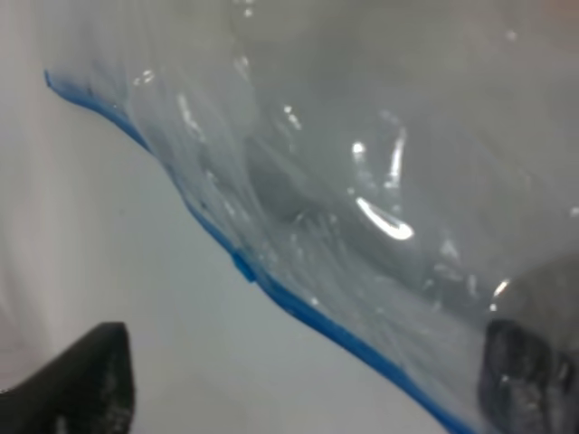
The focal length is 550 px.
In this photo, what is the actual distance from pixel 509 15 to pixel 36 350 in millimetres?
494

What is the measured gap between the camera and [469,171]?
139 mm

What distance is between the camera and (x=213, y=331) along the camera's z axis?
0.257 meters

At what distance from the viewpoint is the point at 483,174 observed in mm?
136

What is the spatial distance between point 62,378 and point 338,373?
0.121m

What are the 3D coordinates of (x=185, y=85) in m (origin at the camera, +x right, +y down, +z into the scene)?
(-0.044, -0.054, 0.226)

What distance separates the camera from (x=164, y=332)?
29.7 cm

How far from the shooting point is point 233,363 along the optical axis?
0.817 feet

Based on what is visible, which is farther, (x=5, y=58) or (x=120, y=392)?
(x=5, y=58)

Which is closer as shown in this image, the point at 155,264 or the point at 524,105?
the point at 524,105

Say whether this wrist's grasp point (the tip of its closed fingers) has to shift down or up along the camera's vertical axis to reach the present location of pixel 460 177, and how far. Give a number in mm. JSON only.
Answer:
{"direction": "up", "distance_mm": 40}

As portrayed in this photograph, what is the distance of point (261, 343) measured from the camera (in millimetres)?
229

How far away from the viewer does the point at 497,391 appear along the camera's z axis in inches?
4.44

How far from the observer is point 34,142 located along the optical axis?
0.384 m

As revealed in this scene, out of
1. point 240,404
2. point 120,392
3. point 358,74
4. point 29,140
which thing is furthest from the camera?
point 29,140

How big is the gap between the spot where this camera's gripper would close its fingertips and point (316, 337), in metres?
0.082

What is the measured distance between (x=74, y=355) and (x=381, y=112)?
102 mm

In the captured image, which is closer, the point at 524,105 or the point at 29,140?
the point at 524,105

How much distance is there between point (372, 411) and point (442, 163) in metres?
0.091

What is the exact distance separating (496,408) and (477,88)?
0.073m

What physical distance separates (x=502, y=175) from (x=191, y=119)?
0.441ft

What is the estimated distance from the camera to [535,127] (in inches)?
4.92

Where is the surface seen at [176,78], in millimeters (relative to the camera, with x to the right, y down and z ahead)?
(-47, -58, 229)

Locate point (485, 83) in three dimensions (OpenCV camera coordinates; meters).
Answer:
(0.046, -0.032, 0.133)

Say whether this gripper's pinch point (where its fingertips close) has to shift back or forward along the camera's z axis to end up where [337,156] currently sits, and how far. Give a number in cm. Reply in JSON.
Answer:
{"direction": "forward", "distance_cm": 5.2}

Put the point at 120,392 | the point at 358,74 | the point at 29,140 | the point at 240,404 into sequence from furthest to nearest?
the point at 29,140 > the point at 240,404 > the point at 358,74 > the point at 120,392

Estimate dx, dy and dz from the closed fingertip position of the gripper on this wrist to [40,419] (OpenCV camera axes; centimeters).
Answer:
(-3.9, 0.0, -3.9)
